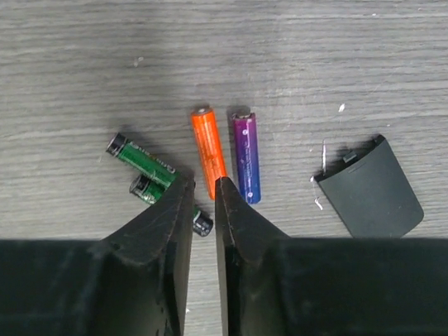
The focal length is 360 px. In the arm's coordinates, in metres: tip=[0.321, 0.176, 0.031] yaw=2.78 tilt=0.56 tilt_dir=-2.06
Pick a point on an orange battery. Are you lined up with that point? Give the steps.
Orange battery: at (204, 125)
Going straight down, the gripper lands at: (200, 168)
Offset right in the image: about 0.001 m
Offset up in the image: about 0.023 m
Image right, in the arm's axes = (cos(yaw), sin(yaw)) = (cos(2.78), sin(2.78)) = (-0.935, 0.354)
Image up, in the arm's axes = (-sin(yaw), cos(yaw)) = (-0.354, -0.935)
Move = offset right * image right + offset up * image up = 0.001 * (-0.935, 0.354) + 0.023 * (-0.354, -0.935) = (-0.009, -0.021) m
Target = tip + move = (0.321, 0.176) + (-0.009, -0.021) = (0.312, 0.155) m
Distance to move = sqrt((-0.009)^2 + (-0.021)^2) = 0.023 m
Lined up (within 0.02 m)? 0.023 >= 0.02, so no
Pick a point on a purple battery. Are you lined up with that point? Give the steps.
Purple battery: at (243, 121)
Going straight down, the gripper lands at: (200, 168)
Offset right in the image: about 0.019 m
Offset up in the image: about 0.024 m
Image right, in the arm's axes = (cos(yaw), sin(yaw)) = (cos(2.78), sin(2.78)) = (-0.935, 0.354)
Image up, in the arm's axes = (-sin(yaw), cos(yaw)) = (-0.354, -0.935)
Move = offset right * image right + offset up * image up = 0.019 * (-0.935, 0.354) + 0.024 * (-0.354, -0.935) = (-0.026, -0.016) m
Target = tip + move = (0.321, 0.176) + (-0.026, -0.016) = (0.295, 0.160) m
Distance to move = sqrt((-0.026)^2 + (-0.016)^2) = 0.031 m
Lined up (within 0.02 m)? 0.031 >= 0.02, so no
